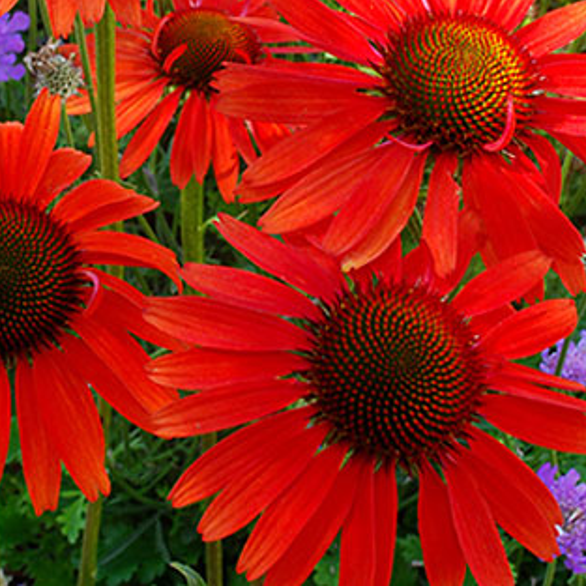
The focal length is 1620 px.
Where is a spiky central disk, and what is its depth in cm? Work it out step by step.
Pixel: (394, 373)
Opposite edges: (347, 291), (442, 454)
Size in pixels = √((442 − 347)² + (454 − 291)²) = 189 px
Actual size ≈ 3.8 cm
Depth = focal length × actual size ÷ size in pixels = 1620 × 3.8 ÷ 189 = 32.6 cm
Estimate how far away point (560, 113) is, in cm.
34.2
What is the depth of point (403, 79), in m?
0.339
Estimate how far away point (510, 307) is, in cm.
33.7
